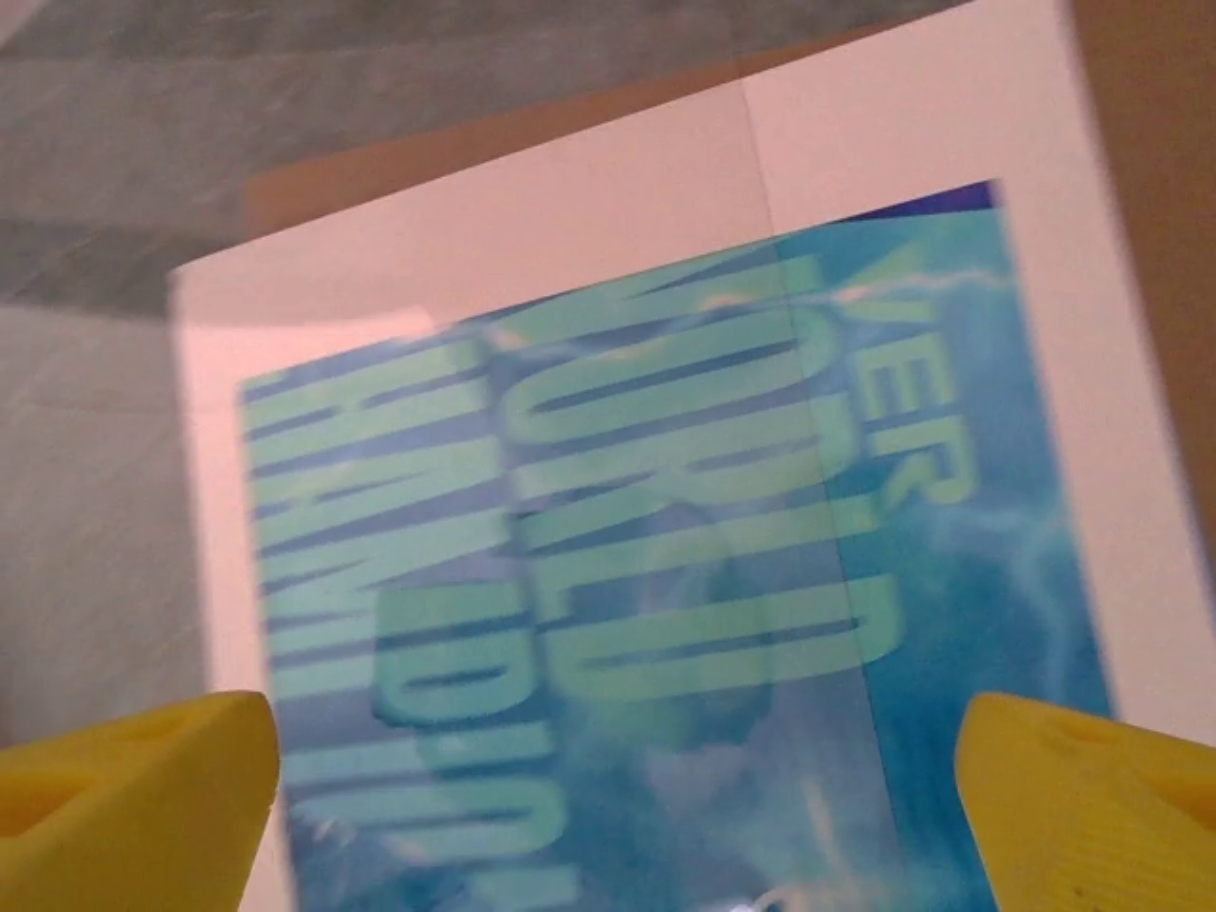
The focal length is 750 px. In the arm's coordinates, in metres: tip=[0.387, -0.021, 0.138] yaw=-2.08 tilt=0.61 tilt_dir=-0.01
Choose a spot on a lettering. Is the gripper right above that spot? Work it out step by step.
Lettering: pixel (713, 669)
Going straight down, the gripper lands at: (756, 606)
Error right in the image ≈ -0.013 m
Error up in the image ≈ -0.018 m
Image right, in the arm's axes = (cos(yaw), sin(yaw)) = (cos(-2.08), sin(-2.08)) = (-0.487, -0.873)
Image up, in the arm's axes = (-sin(yaw), cos(yaw)) = (0.873, -0.487)
Move = error right × image right + error up × image up = -0.013 × (-0.487, -0.873) + (-0.018) × (0.873, -0.487) = (-0.009, 0.020) m
New position = tip + move = (0.387, -0.021) + (-0.009, 0.020) = (0.378, -0.001) m
Length of the move = √((-0.009)² + 0.020²) = 0.022 m
Lined up (within 0.02 m)? 0.022 ≥ 0.02, so no
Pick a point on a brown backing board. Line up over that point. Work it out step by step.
Brown backing board: pixel (551, 124)
Going straight down, the gripper lands at: (756, 606)
Error right in the image ≈ -0.063 m
Error up in the image ≈ 0.152 m
Image right, in the arm's axes = (cos(yaw), sin(yaw)) = (cos(-2.08), sin(-2.08)) = (-0.487, -0.873)
Image up, in the arm's axes = (-sin(yaw), cos(yaw)) = (0.873, -0.487)
Move = error right × image right + error up × image up = -0.063 × (-0.487, -0.873) + 0.152 × (0.873, -0.487) = (0.163, -0.019) m
New position = tip + move = (0.387, -0.021) + (0.163, -0.019) = (0.550, -0.040) m
Length of the move = √(0.163² + (-0.019)²) = 0.164 m
Already lined up (within 0.02 m)? 0.164 ≥ 0.02, so no
